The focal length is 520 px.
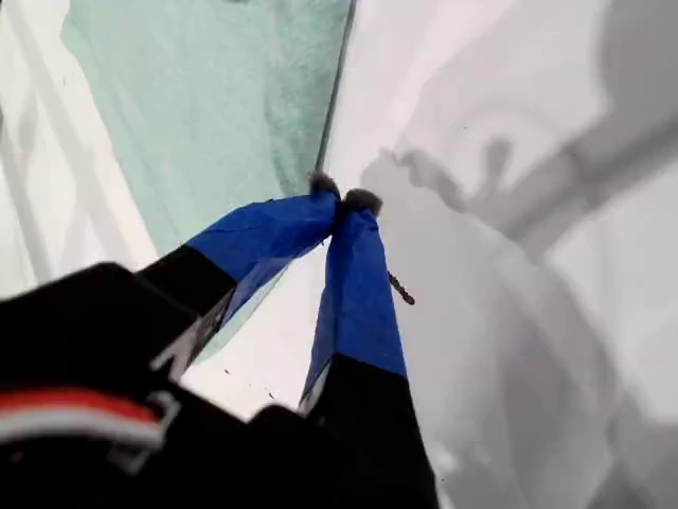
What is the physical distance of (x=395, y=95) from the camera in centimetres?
21.3

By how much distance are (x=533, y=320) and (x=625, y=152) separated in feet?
0.209

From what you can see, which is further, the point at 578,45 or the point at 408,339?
the point at 408,339

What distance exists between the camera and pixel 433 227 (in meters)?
0.210

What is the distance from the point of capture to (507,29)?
176 mm

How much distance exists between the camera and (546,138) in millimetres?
173

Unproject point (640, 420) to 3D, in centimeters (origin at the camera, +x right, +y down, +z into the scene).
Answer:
(9.6, 5.3, 16.6)

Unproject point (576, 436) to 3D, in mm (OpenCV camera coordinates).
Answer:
(83, 63, 181)

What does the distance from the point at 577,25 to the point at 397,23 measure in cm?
7.1

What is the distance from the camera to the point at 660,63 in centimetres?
14.8

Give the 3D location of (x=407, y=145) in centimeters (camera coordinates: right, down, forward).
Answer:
(2.9, -4.5, 21.3)

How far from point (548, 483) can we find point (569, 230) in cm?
9.3

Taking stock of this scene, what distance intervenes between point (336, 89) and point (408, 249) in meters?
0.080

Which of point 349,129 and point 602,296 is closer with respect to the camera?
point 602,296

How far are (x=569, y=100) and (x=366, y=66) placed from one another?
0.291 feet

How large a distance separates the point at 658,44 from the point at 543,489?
0.503ft

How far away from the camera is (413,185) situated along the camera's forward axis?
0.214 metres

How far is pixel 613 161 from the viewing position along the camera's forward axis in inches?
6.29

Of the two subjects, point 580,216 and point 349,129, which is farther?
point 349,129

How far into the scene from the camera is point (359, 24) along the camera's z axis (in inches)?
8.69

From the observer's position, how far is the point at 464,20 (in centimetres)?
18.7
